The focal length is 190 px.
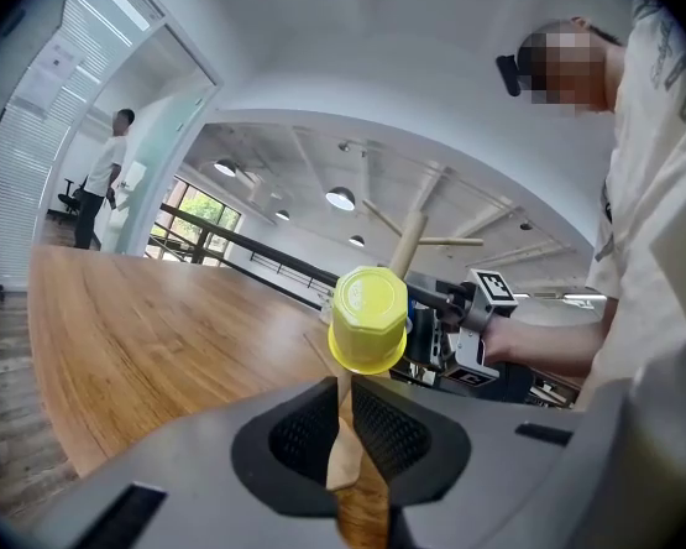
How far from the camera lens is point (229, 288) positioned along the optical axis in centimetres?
70.3

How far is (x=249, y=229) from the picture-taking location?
7257mm

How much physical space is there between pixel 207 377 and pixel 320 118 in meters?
1.823

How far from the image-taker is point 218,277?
2.508 feet

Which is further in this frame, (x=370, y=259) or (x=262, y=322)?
(x=370, y=259)

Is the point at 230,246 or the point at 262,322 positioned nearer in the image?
the point at 262,322

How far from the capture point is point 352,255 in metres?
6.802

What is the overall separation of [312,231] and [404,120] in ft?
19.785

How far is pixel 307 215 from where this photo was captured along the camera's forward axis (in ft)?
22.575

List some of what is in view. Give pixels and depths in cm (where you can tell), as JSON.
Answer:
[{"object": "yellow cup", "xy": [368, 320]}, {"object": "mug tree", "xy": [409, 236], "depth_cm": 20.0}]

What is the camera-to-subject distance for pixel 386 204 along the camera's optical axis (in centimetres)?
536.5

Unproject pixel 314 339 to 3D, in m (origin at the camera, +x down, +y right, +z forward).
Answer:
(0.223, -0.097, 0.615)

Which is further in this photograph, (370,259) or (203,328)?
(370,259)

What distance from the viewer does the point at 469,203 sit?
365.4 centimetres

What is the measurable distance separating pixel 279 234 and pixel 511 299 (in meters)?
7.597

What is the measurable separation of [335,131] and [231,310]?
1655 mm

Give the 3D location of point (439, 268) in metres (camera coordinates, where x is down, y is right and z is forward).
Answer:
(-0.216, 3.502, 6.372)

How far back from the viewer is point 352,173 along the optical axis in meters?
4.458
